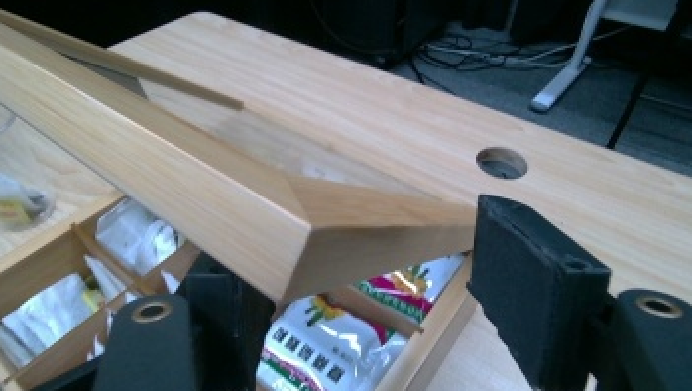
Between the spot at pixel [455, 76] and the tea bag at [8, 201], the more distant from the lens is the spot at pixel [455, 76].
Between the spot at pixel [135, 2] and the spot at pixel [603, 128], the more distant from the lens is the spot at pixel [603, 128].
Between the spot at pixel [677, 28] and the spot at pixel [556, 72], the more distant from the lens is the spot at pixel [556, 72].
